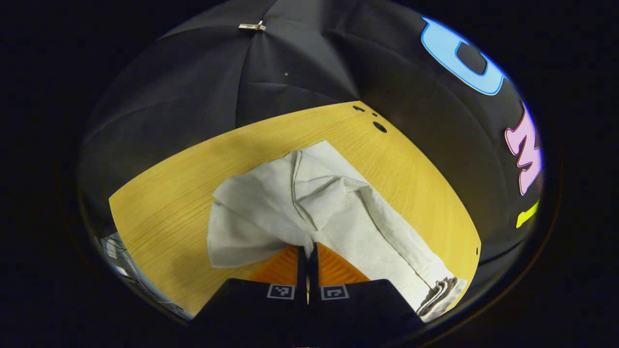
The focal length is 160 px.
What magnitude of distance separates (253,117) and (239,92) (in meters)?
0.135

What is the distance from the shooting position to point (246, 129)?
22.0cm

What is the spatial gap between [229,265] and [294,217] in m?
0.083

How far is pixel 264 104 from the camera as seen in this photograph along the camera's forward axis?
49.4 cm

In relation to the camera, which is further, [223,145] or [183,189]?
[223,145]

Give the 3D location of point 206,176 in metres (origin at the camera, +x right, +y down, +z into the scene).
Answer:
(-0.118, 0.000, 0.150)

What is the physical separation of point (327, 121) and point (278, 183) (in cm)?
22.8

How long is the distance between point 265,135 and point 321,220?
16.4 cm

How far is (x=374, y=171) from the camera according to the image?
26.6cm

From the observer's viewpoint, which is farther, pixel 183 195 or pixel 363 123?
pixel 363 123

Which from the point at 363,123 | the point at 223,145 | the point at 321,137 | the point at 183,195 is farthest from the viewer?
the point at 363,123

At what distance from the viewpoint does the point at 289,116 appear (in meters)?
0.283

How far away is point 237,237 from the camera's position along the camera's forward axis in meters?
0.118

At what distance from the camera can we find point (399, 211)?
0.737ft

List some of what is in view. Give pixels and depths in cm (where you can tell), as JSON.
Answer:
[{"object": "white trousers", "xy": [333, 212], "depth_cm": 16.8}, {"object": "yellow wooden table", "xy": [164, 203]}]

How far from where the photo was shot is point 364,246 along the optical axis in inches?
6.08

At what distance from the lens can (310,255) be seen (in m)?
0.114

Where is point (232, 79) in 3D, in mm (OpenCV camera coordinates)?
(-225, -328, 330)
